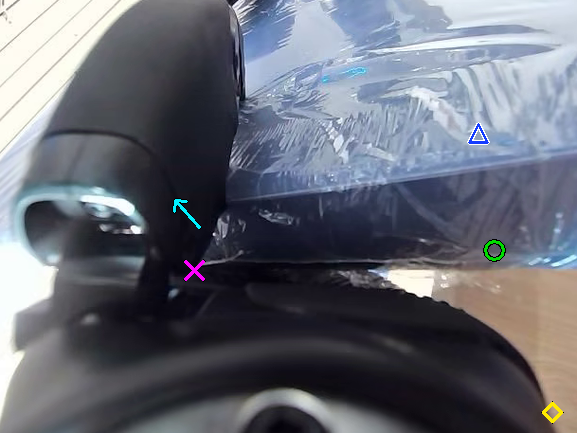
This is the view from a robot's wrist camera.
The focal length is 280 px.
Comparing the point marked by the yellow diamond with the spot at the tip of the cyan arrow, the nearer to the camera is the spot at the tip of the cyan arrow.
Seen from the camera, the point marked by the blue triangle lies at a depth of 7.5 cm.
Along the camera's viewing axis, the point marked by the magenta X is 7.0 cm out.
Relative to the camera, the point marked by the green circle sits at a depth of 7.6 cm.
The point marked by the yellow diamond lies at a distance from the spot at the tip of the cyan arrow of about 70.9 cm.
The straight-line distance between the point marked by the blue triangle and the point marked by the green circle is 3.0 cm.
